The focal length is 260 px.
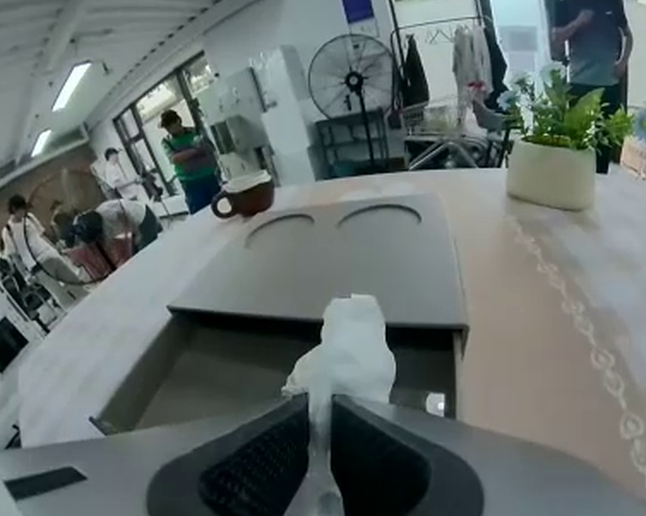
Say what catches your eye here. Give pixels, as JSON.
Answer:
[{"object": "open drawer", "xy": [227, 374]}, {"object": "crumpled paper", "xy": [346, 342]}]

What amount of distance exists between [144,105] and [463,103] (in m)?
5.371

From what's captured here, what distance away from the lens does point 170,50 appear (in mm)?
3096

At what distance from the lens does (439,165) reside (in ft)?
8.494

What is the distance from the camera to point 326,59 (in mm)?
2020

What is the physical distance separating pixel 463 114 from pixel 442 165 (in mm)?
598

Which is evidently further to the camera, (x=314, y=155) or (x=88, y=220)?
(x=314, y=155)

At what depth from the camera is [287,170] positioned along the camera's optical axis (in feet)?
10.073

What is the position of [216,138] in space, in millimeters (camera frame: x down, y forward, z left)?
(-1612, 3181, 1413)

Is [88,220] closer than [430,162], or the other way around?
[88,220]

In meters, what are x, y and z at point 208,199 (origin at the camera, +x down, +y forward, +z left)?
(-0.694, 2.887, 1.348)

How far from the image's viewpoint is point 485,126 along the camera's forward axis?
6.153 feet

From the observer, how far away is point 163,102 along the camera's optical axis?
154.39 inches

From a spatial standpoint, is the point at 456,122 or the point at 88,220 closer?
the point at 88,220

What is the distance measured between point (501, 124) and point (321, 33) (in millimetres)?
2197

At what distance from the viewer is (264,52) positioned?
276.8 cm

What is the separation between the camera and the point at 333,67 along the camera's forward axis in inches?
81.43

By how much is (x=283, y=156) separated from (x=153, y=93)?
3.358 meters
